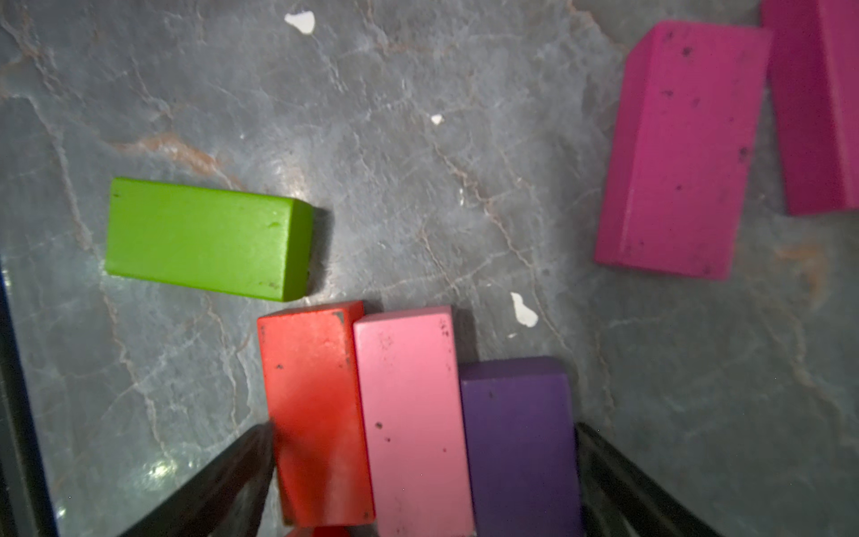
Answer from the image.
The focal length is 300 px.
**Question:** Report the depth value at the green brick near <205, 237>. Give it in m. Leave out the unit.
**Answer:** 0.091

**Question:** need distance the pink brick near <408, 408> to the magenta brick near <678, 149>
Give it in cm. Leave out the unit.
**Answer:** 9.7

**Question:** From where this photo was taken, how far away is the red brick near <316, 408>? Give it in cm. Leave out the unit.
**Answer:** 8.7

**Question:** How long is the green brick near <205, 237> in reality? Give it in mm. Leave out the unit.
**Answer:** 62

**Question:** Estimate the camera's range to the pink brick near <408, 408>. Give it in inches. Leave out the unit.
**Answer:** 3.3

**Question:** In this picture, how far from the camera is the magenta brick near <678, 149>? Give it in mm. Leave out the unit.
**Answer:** 79

